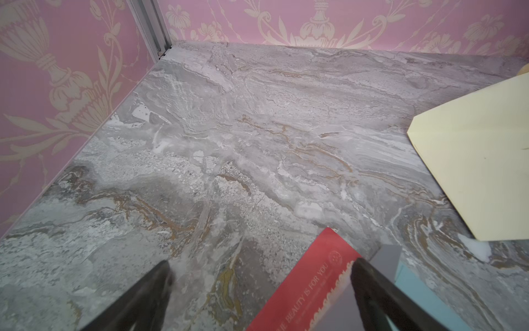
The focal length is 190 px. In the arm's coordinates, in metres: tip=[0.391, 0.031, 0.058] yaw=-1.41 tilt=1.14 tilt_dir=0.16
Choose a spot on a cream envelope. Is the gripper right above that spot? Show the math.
Cream envelope: at (469, 137)
Spot straight below the gripper: (262, 282)
Offset right in the image ≈ 0.235 m
Offset up in the image ≈ 0.131 m
Image right, in the arm's axes = (cos(yaw), sin(yaw)) = (cos(-1.41), sin(-1.41)) = (0.160, -0.987)
Image up, in the arm's axes = (-sin(yaw), cos(yaw)) = (0.987, 0.160)
Move = offset right × image right + offset up × image up = 0.235 × (0.160, -0.987) + 0.131 × (0.987, 0.160) = (0.167, -0.211) m
Goal = tip + move = (0.391, 0.031) + (0.167, -0.211) = (0.558, -0.180) m
Length of the move = √(0.167² + (-0.211)²) = 0.269 m
Lined up (within 0.02 m)? 0.269 ≥ 0.02, so no
